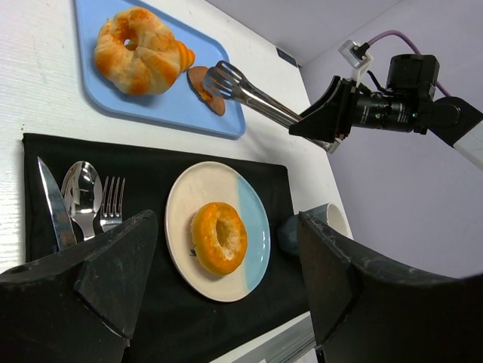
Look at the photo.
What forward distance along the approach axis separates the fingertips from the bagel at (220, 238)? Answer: 0.122 metres
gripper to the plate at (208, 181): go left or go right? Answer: left
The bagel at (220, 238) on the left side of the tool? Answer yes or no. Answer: yes
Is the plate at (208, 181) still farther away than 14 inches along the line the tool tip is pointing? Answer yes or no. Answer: no
